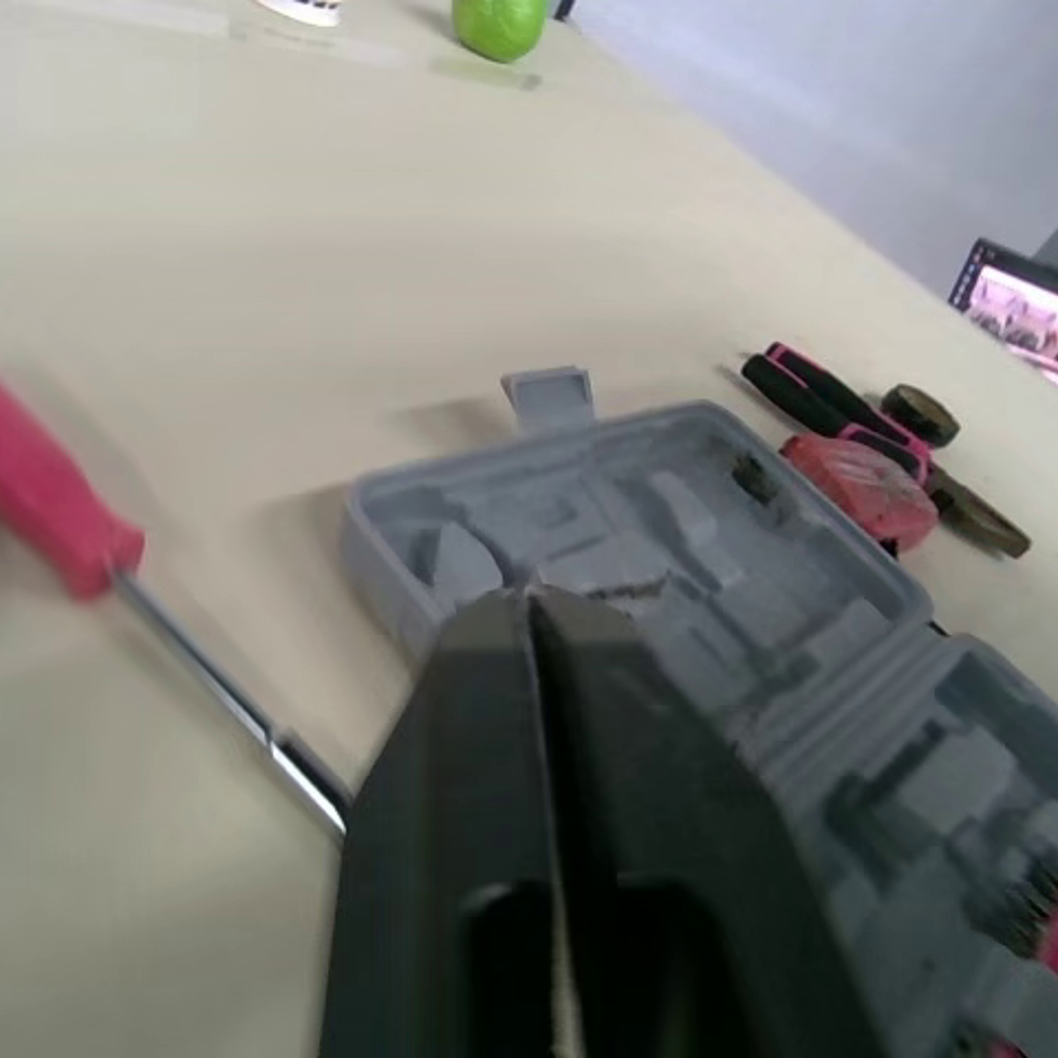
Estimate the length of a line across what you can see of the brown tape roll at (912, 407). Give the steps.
Physical size: about 4.0 cm
Edge pixels: (888, 390), (954, 438)
Size in pixels = sqrt((954 - 888)^2 + (438 - 390)^2) = 82 px
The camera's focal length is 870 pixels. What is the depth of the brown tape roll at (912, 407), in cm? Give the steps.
Distance from the camera = focal length * physical size / size in pixels = 870 * 4.0 / 82 = 42.4 cm
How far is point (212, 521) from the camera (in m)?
0.215
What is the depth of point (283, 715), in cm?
18.5
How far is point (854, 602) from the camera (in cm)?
29.1
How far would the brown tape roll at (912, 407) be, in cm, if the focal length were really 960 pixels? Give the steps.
Distance from the camera = focal length * physical size / size in pixels = 960 * 4.0 / 82 = 46.8 cm
